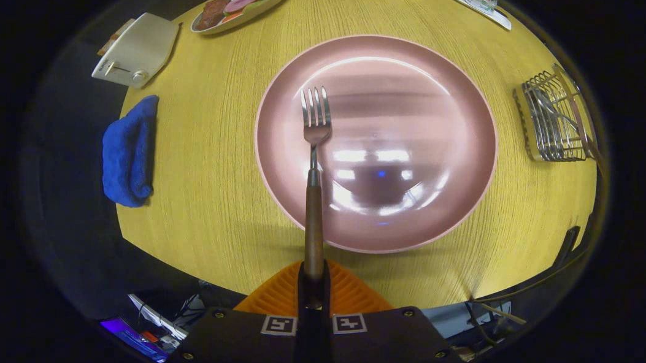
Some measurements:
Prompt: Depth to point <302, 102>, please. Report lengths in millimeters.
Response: Point <302, 102> sits about 160 mm away.

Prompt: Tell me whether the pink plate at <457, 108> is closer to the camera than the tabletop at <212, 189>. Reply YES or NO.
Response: YES.

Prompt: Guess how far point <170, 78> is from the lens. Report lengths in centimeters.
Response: Somewhere near 21.9 cm.

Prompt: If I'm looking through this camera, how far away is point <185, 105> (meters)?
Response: Roughly 0.204 m.

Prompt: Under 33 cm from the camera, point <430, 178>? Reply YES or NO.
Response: YES.

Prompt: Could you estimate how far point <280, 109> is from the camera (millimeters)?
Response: 162 mm from the camera.

